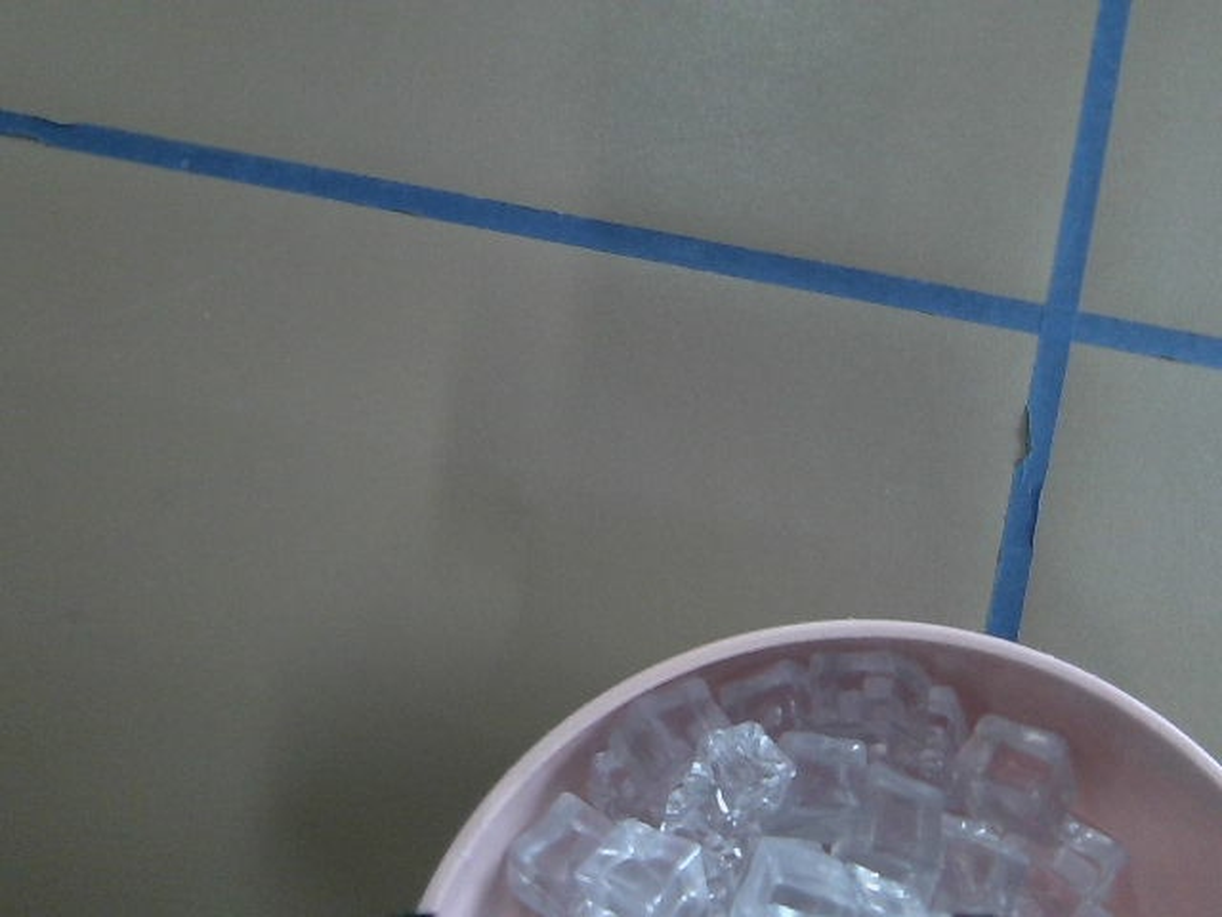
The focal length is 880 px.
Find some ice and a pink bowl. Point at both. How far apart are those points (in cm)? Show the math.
Ice: at (642, 874), depth ≈ 21.7 cm
Pink bowl: at (1152, 784), depth ≈ 20.0 cm
Difference in the image plane ≈ 11.9 cm
Depth difference = 21.7 - 20.0 = 1.7 cm
Straight-line distance = √(difference in the image plane² + depth difference²) = √(11.9² + 1.7²) = 12.0 cm
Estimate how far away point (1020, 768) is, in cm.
22.9
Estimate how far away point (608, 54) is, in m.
0.291
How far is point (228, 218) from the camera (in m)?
0.291
